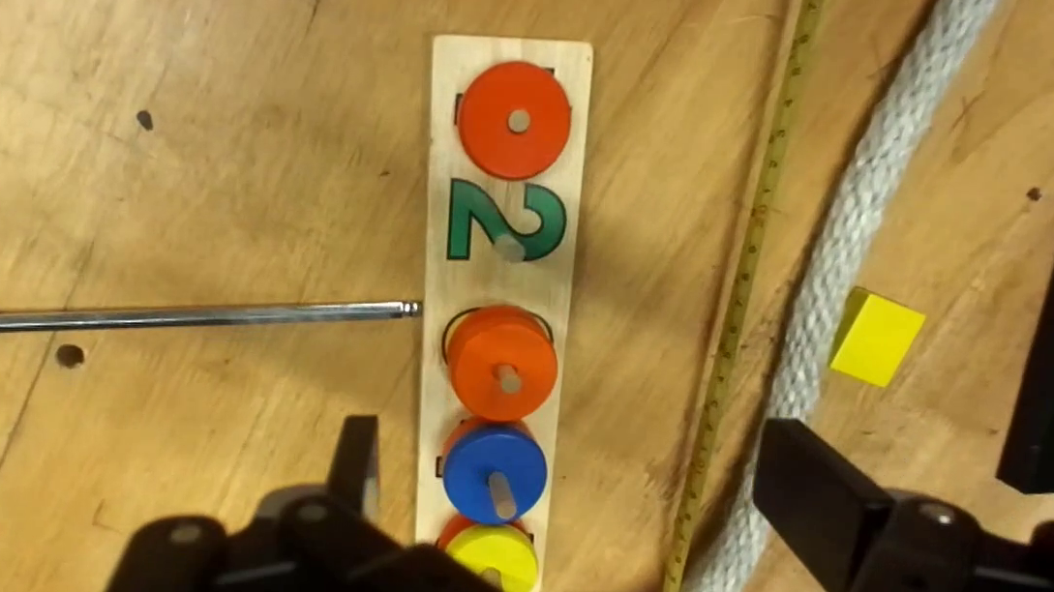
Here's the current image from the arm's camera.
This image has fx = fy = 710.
Prompt: If you spun the picture half a turn, which of the tape strip or the yellow token at pixel column 511, row 557 would sit lower in the frame?
Response: The tape strip

Prompt: In a frame centered on the blue token at pixel column 478, row 470 with image x pointing right, is the x coordinate of the tape strip positive or negative?
Response: Positive

Prompt: If this image were mirrored top-to-bottom, would the tape strip then be to the right or left of the yellow token at pixel column 511, row 557?
Response: Right

Prompt: In pixel coordinates where y counts downward from the top row, which of the yellow token at pixel column 511, row 557 or the tape strip has the larger y value?
Response: The yellow token

